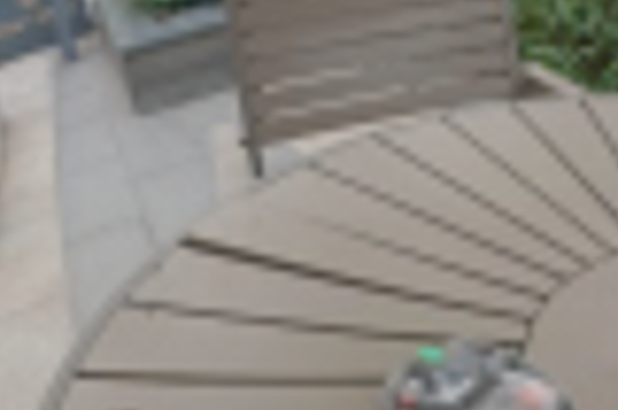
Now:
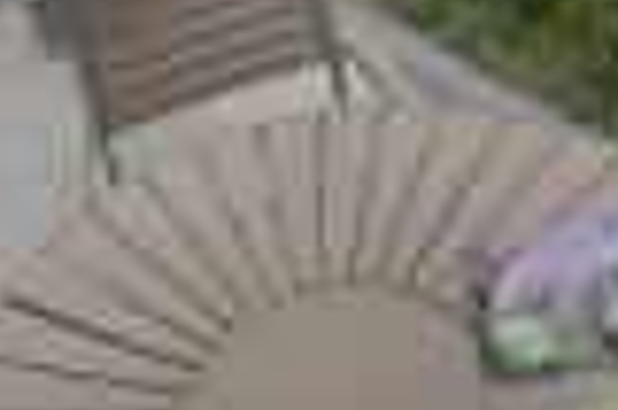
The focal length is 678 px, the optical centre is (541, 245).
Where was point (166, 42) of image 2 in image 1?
[339, 51]
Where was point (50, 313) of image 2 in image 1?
[264, 259]
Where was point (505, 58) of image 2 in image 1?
out of view
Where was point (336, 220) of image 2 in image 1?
out of view
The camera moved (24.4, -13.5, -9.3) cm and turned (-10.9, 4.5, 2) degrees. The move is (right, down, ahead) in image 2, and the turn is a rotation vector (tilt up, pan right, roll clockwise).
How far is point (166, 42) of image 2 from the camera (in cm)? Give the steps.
Match in image 1: (339, 51)
Lens distortion: too large to triangulate
Depth by eye ~ 103.5 cm
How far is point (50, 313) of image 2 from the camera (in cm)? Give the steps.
Match in image 1: (264, 259)
Lens distortion: too large to triangulate
Depth by eye ~ 52.7 cm
